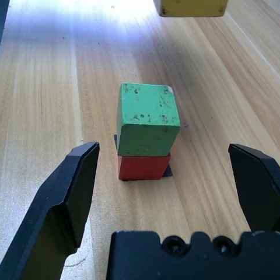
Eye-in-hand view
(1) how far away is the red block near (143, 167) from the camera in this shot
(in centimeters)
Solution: 19.6 centimeters.
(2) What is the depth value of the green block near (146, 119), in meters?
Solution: 0.153 meters.
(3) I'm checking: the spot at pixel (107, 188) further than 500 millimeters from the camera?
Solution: No.
